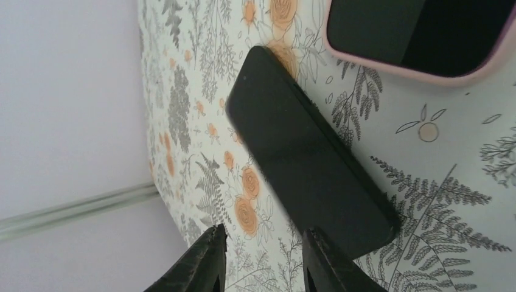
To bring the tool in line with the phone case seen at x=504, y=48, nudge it right.
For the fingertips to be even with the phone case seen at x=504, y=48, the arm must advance 0.016 m.
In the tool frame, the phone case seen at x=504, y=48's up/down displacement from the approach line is 0.064 m up.
